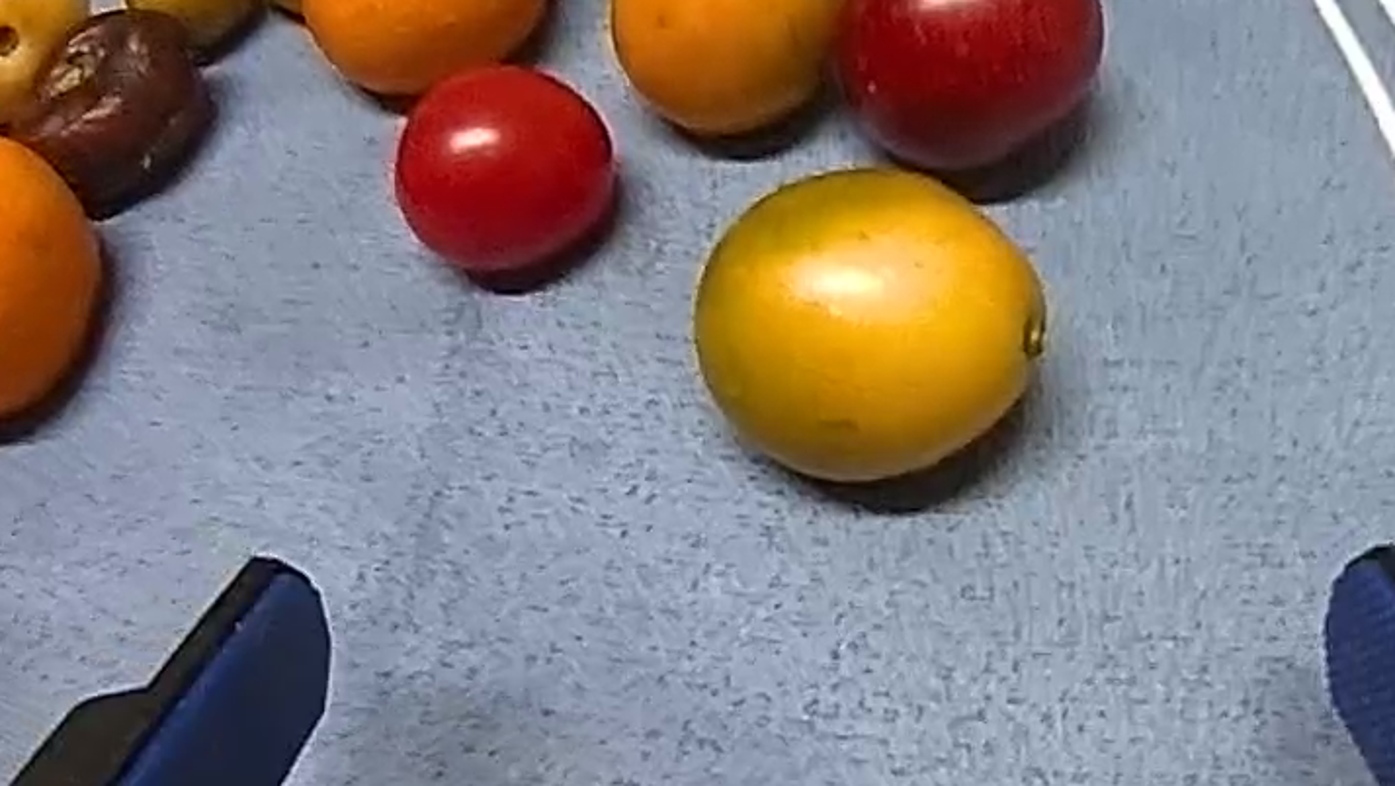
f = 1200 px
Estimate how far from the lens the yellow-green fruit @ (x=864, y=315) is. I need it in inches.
Roughly 5.2 inches
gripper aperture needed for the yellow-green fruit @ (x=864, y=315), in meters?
Roughly 0.038 meters
